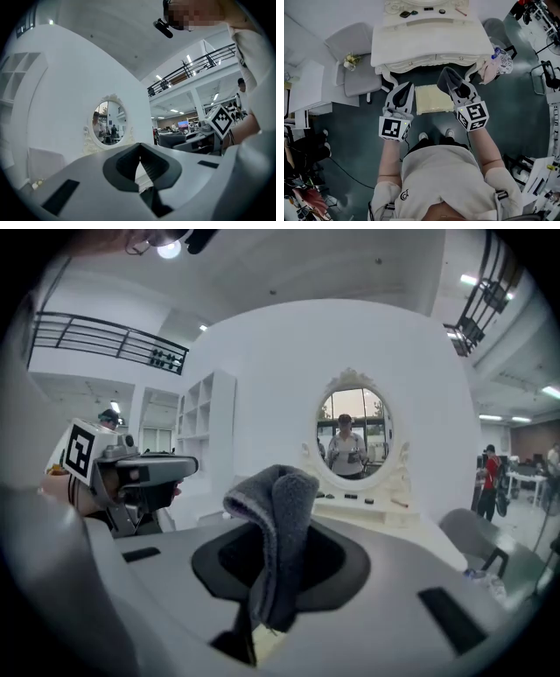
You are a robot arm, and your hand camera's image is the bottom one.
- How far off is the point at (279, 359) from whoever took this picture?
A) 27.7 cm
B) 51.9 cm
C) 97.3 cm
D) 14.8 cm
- C
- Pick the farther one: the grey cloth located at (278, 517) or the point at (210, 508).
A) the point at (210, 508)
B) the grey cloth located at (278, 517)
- A
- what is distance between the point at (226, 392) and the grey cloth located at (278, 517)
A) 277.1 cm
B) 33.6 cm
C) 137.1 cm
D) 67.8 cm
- C
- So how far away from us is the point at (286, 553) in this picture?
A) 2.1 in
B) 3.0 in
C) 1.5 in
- B
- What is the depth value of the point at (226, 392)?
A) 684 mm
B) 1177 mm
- B
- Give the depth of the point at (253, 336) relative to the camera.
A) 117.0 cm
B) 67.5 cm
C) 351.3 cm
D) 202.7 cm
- A
